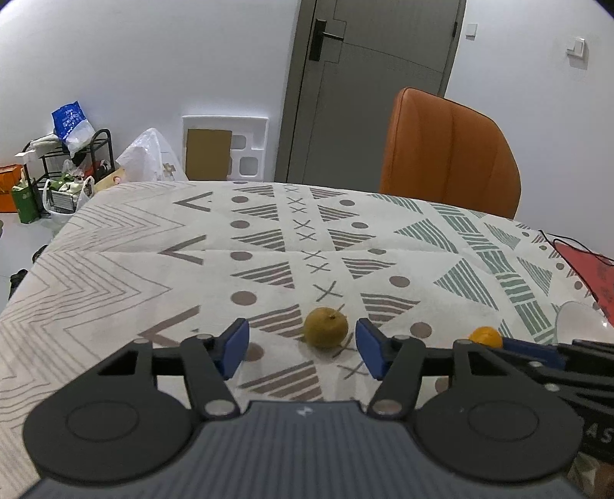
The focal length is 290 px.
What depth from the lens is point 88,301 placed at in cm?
16.5

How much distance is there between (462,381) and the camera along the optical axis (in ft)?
0.21

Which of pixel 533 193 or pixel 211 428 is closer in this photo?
pixel 211 428

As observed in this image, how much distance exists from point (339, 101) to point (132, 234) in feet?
4.56

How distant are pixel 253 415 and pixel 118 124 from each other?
1.72 m

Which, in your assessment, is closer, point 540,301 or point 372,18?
point 540,301

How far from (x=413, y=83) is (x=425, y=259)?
57.52 inches

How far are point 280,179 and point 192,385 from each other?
5.180 ft

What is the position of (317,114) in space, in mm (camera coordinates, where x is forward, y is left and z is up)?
(1362, -73, 738)

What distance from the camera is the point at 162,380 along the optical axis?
0.13 metres

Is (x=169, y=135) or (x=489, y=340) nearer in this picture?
(x=489, y=340)

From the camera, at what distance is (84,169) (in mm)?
1189

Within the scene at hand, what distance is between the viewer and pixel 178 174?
1279 millimetres

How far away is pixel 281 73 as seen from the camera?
47.46 inches

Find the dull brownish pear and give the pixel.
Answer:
(326,327)

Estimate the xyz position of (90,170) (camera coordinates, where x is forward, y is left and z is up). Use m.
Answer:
(1.197, 1.175, 0.471)

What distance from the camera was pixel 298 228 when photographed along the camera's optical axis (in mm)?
275

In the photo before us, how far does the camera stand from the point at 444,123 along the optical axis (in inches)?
22.33
